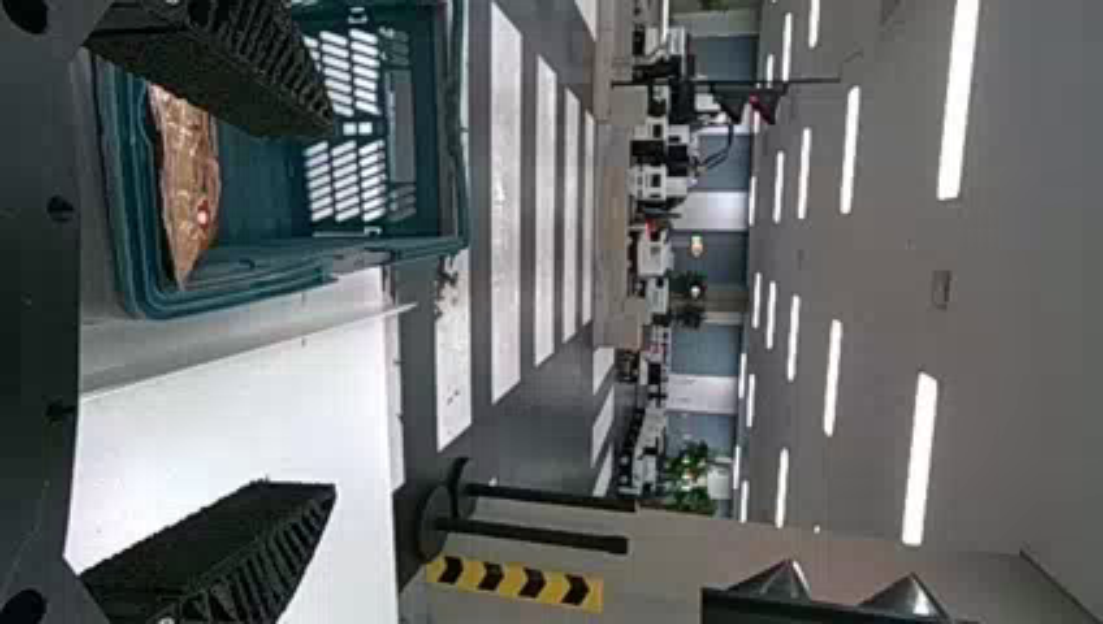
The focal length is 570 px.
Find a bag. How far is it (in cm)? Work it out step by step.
Pixel: (191, 183)
Edge pixels: (180, 99), (199, 259)
Size in the image = sqrt((199 - 180)^2 + (259 - 99)^2) = 161 px
Actual size: about 6.0 cm
Distance = focal length * actual size / size in the image = 570 * 6.0 / 161 = 21.2 cm
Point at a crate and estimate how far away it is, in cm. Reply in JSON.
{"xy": [292, 266], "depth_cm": 27.2}
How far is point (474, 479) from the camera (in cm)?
309.6
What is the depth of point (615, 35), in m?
6.769
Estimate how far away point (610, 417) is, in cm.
866.9
